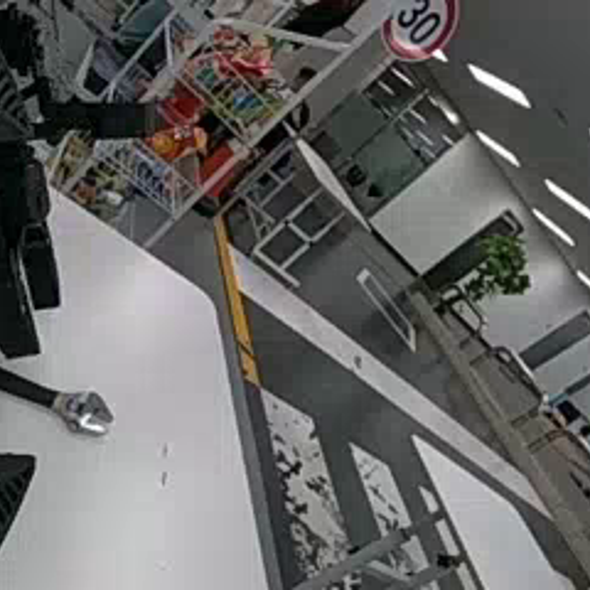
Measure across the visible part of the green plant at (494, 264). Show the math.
Actual size ~ 81.2 cm
Opposite edges: (490, 236), (499, 294)
Size in pixels = sqrt((499 - 490)**2 + (294 - 236)**2) = 59 px
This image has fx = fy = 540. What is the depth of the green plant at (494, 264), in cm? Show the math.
Distance from the camera = focal length * actual size / size in pixels = 540 * 81.2 / 59 = 743.2 cm
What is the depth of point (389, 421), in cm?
367.2
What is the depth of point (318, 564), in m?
1.963
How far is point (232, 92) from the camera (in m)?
1.243
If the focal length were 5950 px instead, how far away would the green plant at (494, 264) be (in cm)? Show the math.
Distance from the camera = focal length * actual size / size in pixels = 5950 * 81.2 / 59 = 8188.8 cm
